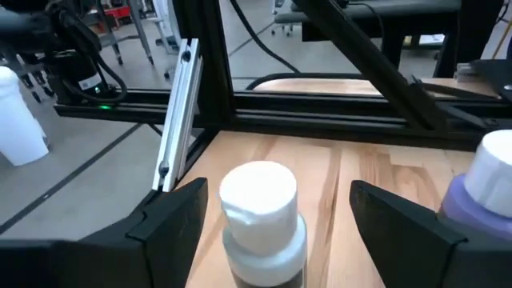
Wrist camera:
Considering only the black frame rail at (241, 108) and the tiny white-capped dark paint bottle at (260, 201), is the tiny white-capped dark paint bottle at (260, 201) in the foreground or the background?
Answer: The foreground.
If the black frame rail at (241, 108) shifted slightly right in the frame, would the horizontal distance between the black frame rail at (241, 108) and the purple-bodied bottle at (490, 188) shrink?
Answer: Yes.
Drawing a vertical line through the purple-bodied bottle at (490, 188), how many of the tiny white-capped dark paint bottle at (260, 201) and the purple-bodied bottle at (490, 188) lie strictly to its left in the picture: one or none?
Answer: One.
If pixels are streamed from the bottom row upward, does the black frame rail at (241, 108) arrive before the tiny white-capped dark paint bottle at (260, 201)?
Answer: No.
